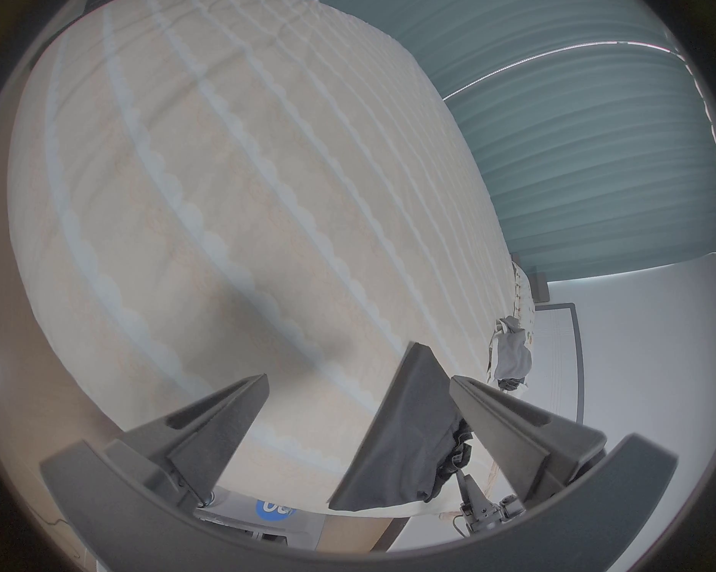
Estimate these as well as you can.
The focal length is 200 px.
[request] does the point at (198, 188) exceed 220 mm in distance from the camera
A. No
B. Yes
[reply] A
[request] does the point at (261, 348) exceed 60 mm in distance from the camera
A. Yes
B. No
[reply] A
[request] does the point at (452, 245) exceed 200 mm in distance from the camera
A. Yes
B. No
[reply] A
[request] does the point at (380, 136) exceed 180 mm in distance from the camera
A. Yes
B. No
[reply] A
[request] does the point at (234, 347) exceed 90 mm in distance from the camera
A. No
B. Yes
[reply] B
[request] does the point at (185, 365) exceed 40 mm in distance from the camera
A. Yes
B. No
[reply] A
